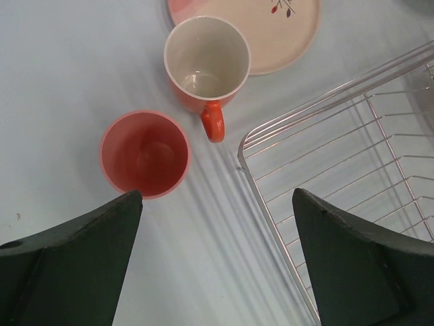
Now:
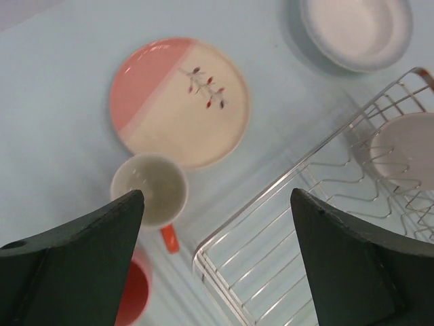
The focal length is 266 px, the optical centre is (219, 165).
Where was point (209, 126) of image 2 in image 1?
[270, 33]
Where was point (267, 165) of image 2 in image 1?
[323, 89]
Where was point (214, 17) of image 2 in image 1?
out of view
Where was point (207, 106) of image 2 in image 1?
[273, 11]
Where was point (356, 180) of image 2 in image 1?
[414, 128]
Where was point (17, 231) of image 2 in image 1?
[50, 94]
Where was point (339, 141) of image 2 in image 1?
[405, 83]
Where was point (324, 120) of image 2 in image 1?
[393, 57]
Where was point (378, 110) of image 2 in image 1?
out of view
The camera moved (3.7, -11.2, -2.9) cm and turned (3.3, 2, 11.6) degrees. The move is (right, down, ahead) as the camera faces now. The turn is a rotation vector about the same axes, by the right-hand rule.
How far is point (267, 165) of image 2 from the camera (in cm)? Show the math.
In image 1: (323, 89)
Lens distortion: small
Corrected for the turn = (323, 89) rotated by (-3.3, -2, -11.6) degrees = (296, 88)
Shift in y = 88 - 165 = -77 px
Pixels from centre = 88 - 165 = -77 px
Depth = (focal length * move down - pixels from centre * move ahead) / shift = (266 * (-11.2) - (-77) * (-2.9)) / (-77) = (-2979.2 - 223.3) / (-77) = -3202.5 / (-77) = 41.6 cm
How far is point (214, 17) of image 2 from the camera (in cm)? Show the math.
In image 1: out of view, so can't triangulate
Depth ≈ 43.7 cm
